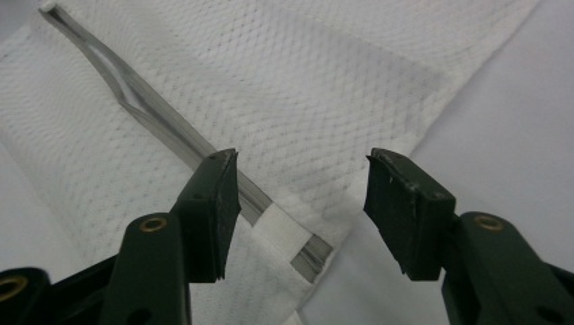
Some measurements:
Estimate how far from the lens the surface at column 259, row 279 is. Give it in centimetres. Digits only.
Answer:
13.5
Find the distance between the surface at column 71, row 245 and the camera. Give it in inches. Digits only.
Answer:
6.1
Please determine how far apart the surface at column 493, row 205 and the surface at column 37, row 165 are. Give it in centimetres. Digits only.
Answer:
25.3
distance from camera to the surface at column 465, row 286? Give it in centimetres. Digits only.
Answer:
6.5
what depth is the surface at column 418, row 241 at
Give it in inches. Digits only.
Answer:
2.9
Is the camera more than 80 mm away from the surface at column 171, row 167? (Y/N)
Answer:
Y
